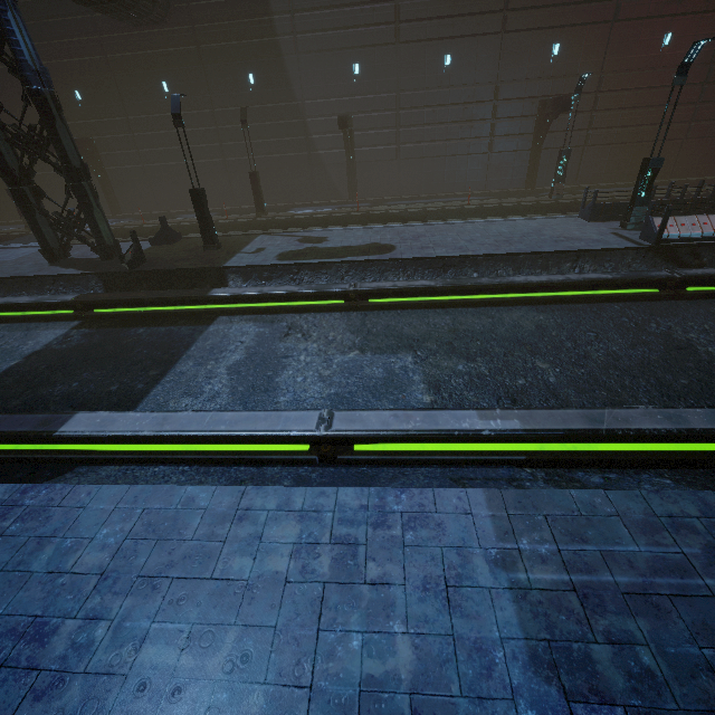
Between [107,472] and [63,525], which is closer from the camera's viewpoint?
[63,525]

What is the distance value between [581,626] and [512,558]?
0.75 metres

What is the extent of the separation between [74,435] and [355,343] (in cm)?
654

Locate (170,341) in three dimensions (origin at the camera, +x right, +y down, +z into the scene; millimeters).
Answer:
(-5791, -501, 11062)

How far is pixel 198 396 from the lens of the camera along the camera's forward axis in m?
8.54

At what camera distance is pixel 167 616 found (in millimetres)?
3576

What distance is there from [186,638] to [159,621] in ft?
1.19

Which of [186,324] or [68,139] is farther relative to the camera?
[68,139]

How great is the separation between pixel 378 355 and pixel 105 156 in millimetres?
27920

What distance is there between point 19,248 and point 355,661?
25.3 meters

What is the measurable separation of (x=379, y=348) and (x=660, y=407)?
19.8 ft

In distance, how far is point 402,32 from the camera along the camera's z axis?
67.9 feet

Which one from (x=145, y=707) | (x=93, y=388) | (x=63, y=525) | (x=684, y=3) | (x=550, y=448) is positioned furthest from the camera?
(x=684, y=3)

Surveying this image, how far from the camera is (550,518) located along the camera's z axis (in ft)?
13.7

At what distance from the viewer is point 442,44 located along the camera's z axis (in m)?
21.0

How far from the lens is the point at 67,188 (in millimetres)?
13984

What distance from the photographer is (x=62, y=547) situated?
4.27 metres

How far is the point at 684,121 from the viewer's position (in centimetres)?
2205

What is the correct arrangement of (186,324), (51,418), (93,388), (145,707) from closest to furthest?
(145,707), (51,418), (93,388), (186,324)

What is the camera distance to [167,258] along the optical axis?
49.9 feet

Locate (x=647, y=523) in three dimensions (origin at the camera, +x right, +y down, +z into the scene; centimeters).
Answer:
(328, 188, 405)

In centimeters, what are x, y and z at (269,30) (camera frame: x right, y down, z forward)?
(-516, -1922, 2103)

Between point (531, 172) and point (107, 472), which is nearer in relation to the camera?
point (107, 472)
